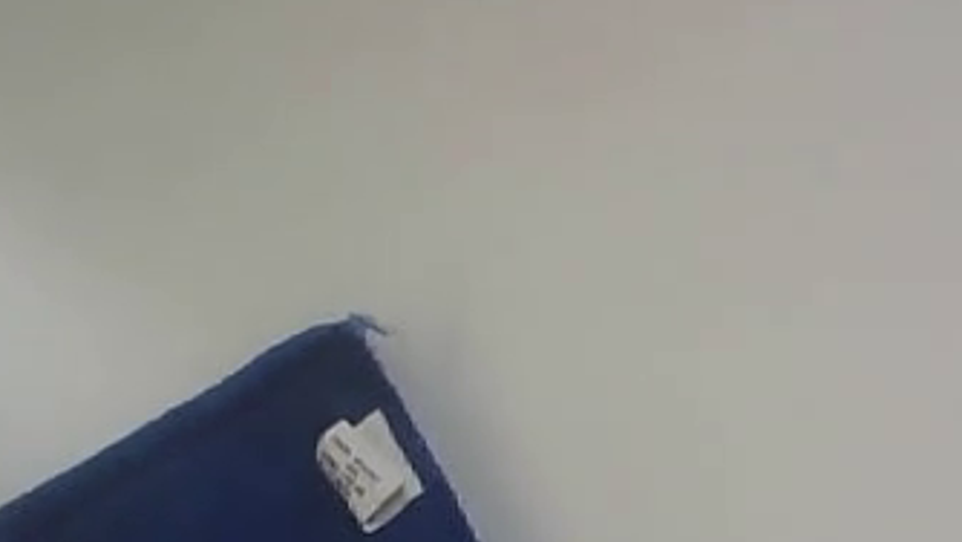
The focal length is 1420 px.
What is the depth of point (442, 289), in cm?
37.4
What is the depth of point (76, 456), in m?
0.376
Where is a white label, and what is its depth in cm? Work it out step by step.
Position in the image: (370, 468)
Edge pixels: (336, 488), (400, 450)
Apparent size = sqrt((400 - 336)**2 + (488 - 450)**2) = 74 px
Actual size ~ 1.8 cm
Distance = focal length * actual size / apparent size = 1420 * 1.8 / 74 = 34.5 cm
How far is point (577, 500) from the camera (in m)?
0.341
